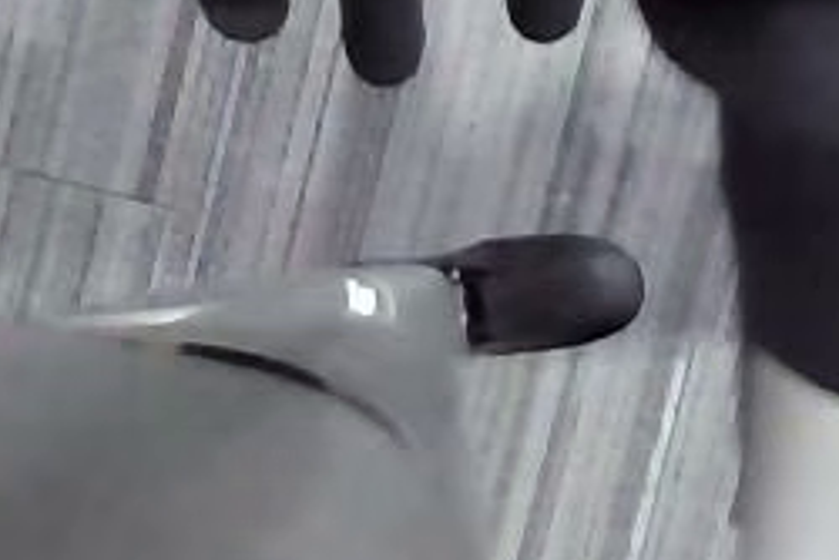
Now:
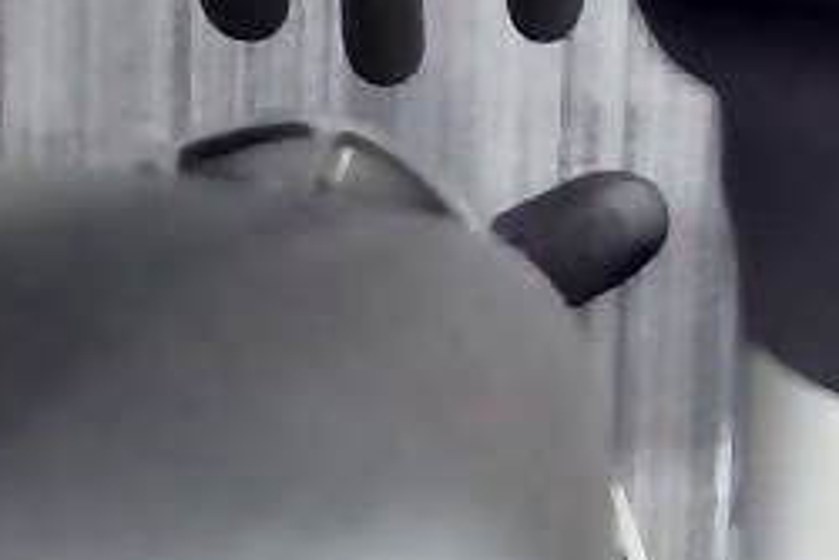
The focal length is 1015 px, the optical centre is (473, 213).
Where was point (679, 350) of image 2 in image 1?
[627, 394]
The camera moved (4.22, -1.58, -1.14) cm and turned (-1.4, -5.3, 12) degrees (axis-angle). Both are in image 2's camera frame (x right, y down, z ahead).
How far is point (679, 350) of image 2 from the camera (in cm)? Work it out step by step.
Same point in image 1: (627, 394)
Lens distortion: small
With the camera's turn undone = (627, 394) rotated by (1.4, 5.3, -12) degrees = (756, 326)
Disparity in x = 756 - 679 = 77 px
Pixels from centre = 756 - 473 = 283 px
Depth = (focal length * move right - pixels from centre * move ahead) / disparity = (1015 * 4.22 - 283 * (-1.14)) / 77 = (4283.3 - (-322.62)) / 77 = 4605.92 / 77 = 59.8 cm
